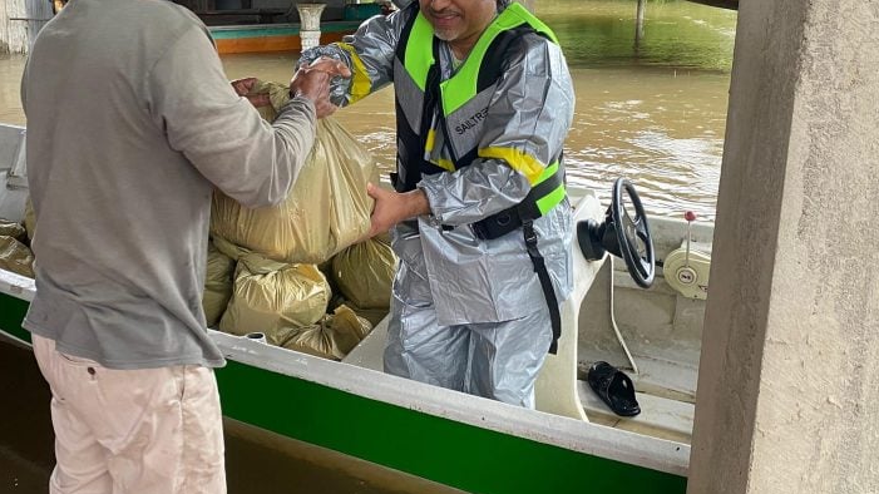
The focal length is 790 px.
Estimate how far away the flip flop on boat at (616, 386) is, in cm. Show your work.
Edges: (592, 363), (639, 414)
Real span ~ 31.3 cm
Span in the image = sqrt((639 - 592)**2 + (414 - 363)**2) = 69 px
Depth = focal length * real span / span in the image = 790 * 31.3 / 69 = 358.4 cm
